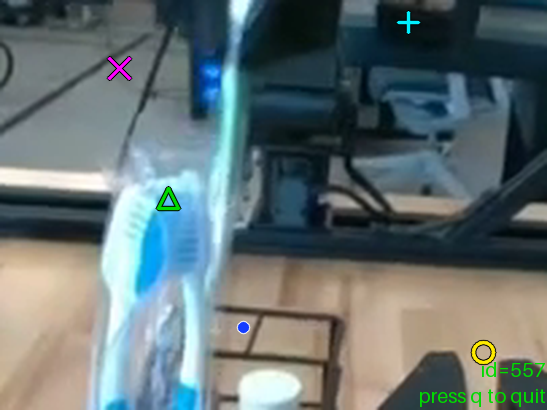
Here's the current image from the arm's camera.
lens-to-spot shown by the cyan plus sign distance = 37.1 cm.
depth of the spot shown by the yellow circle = 56.8 cm.
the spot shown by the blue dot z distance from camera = 59.6 cm.
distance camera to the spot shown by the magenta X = 486.6 cm.
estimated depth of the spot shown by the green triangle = 25.4 cm.
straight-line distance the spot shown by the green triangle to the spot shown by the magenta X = 473.1 cm.
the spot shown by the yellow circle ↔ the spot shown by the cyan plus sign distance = 27.7 cm.
